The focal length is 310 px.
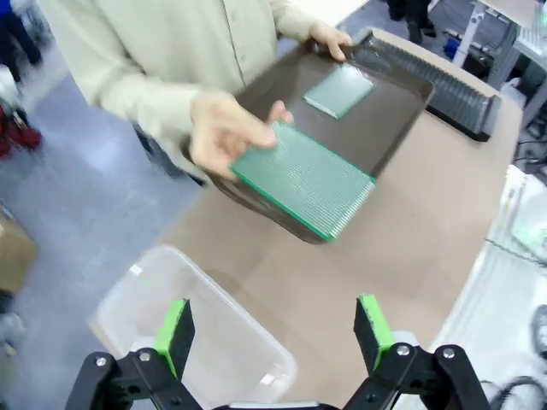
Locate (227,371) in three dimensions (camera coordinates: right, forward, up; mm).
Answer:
(-87, 519, -305)

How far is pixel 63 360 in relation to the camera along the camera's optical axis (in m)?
1.30

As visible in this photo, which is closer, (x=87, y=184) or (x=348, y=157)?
(x=348, y=157)

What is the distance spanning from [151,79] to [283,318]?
47.9cm

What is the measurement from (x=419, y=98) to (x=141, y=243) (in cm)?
150.4

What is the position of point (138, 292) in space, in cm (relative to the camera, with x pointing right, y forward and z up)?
(-28.5, 58.8, -17.4)

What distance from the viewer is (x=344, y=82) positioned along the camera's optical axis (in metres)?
0.53

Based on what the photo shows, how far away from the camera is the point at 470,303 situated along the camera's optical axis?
0.66 meters

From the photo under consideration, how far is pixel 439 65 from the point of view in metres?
0.78

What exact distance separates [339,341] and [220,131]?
432 mm

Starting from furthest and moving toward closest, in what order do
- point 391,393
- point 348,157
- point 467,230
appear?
point 467,230, point 348,157, point 391,393

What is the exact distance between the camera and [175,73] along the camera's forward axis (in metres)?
0.50

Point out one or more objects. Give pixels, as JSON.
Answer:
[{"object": "clear tub", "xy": [141, 266]}]

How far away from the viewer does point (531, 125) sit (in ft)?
5.44

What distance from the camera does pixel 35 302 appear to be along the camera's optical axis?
1433 millimetres

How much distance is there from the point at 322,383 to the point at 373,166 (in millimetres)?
394

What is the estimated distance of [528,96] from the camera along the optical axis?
149.6 centimetres

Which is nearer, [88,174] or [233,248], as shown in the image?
[233,248]
